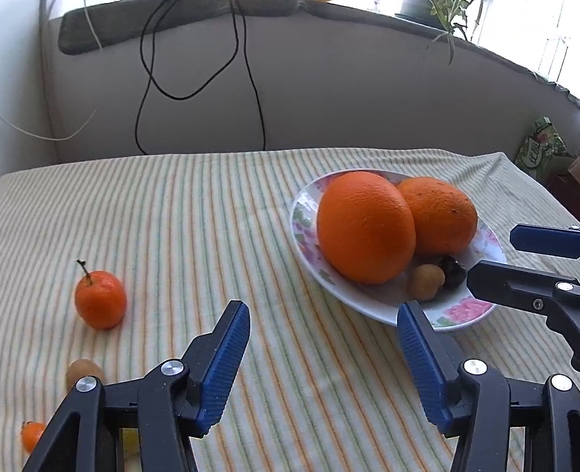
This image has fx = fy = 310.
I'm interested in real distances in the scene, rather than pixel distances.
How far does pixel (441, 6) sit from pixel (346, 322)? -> Estimated: 550 millimeters.
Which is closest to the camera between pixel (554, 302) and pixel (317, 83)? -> That's pixel (554, 302).
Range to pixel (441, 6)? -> The depth is 390 millimeters.
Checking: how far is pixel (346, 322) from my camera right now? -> Maybe 194 millimeters.
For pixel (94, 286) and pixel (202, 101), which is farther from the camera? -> Pixel (202, 101) is further.
